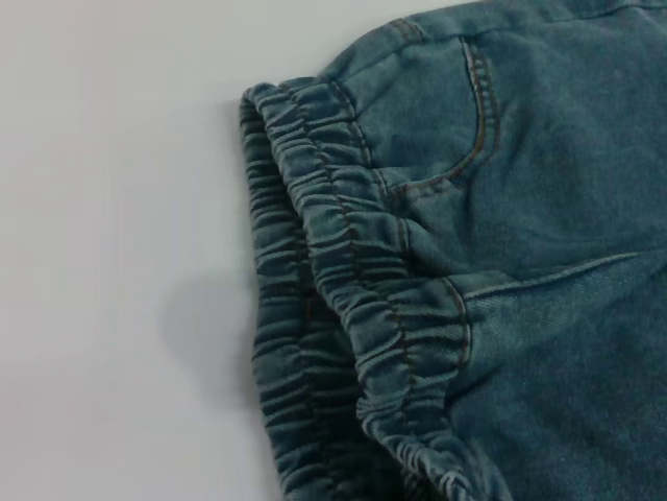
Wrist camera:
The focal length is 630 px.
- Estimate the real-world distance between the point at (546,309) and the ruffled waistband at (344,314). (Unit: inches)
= 3.2
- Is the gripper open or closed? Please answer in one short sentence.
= No part of the gripper is visible, so its state cannot be determined.
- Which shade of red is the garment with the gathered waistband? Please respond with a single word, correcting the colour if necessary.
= Blue
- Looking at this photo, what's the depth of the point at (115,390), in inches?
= 8.8
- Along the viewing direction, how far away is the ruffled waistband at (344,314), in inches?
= 9.1
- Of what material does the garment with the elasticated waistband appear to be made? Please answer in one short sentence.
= The garment appears to be made of denim.
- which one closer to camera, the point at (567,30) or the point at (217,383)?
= point at (217,383)
